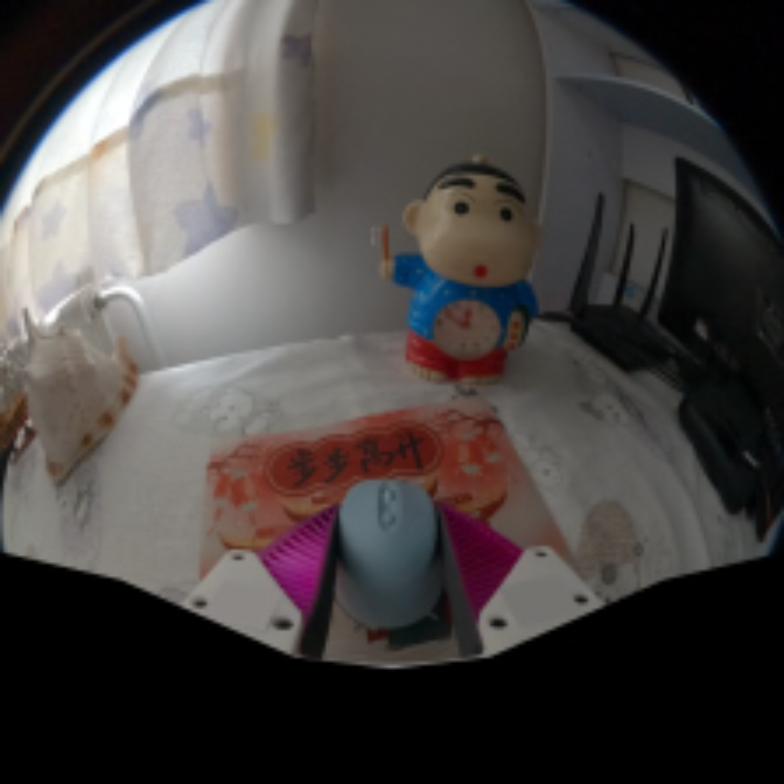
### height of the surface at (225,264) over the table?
5.4cm

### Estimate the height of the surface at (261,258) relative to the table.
5.2cm

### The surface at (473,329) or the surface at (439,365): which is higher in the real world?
the surface at (473,329)

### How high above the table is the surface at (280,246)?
7.0cm

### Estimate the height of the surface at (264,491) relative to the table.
0.0cm

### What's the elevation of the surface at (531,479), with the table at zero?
0.0cm

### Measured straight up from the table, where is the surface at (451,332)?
5.9cm

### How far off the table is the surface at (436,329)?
6.0cm

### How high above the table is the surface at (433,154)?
23.6cm

